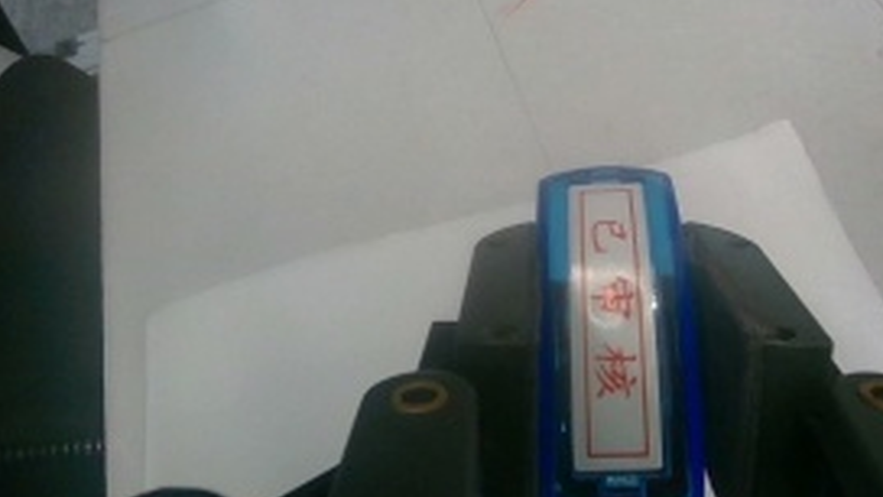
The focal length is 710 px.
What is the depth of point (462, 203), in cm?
16.2
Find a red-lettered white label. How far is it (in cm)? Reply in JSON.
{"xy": [618, 446], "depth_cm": 8.0}
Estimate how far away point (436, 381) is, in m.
0.072
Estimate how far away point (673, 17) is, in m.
0.180
